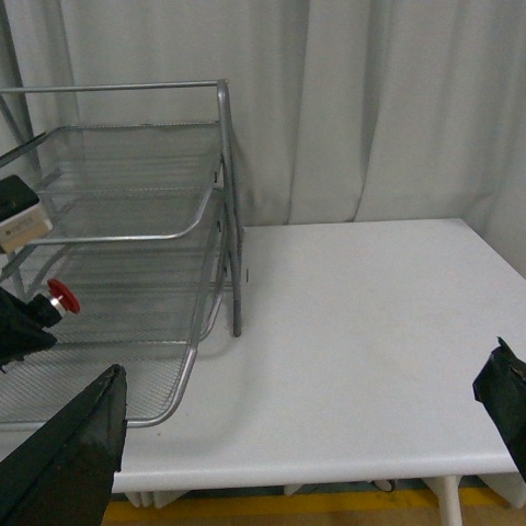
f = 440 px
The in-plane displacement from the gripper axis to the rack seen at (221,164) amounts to 4.2 cm to the left and 6.6 cm down.
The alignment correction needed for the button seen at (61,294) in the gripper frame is 16.8 cm to the left and 13.0 cm down.
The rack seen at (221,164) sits 46.0 cm from the camera.
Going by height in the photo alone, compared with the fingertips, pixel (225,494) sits lower.
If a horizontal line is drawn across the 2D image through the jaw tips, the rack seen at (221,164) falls above it.
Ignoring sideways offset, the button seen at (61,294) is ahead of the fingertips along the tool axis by 22.7 cm.
